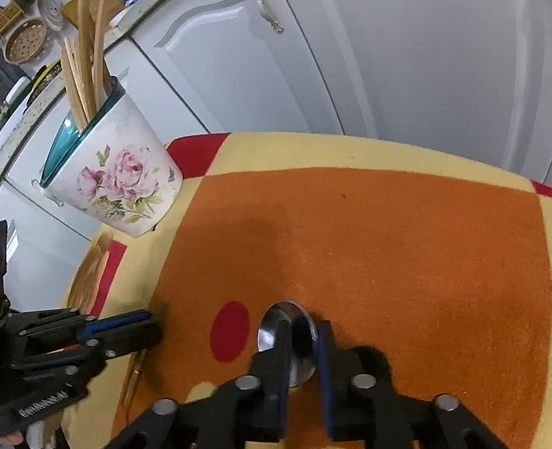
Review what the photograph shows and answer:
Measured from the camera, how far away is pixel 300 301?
5.34 inches

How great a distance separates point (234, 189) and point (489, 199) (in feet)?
0.59

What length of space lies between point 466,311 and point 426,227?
49 mm

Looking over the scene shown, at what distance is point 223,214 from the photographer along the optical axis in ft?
0.67

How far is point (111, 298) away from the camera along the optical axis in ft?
0.73

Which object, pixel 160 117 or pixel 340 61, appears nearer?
pixel 340 61

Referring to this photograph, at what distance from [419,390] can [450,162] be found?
5.10 inches

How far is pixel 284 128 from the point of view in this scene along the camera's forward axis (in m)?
0.64

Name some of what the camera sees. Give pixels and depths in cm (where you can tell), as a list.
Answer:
- orange cloth (427, 257): 11.6 cm
- spoon (269, 332)

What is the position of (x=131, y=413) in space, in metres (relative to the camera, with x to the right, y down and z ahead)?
(-0.112, 0.133, 0.142)

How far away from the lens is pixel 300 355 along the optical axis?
11.2 centimetres

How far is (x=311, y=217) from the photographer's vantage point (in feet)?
0.53

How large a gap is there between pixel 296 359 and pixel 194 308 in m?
0.08

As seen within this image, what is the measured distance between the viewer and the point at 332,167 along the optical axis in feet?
0.58

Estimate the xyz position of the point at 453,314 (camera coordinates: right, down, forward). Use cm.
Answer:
(7.9, 3.8, 9.6)

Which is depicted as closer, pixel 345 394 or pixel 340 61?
pixel 345 394

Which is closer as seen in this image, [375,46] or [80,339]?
[80,339]

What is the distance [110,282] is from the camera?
0.790 ft
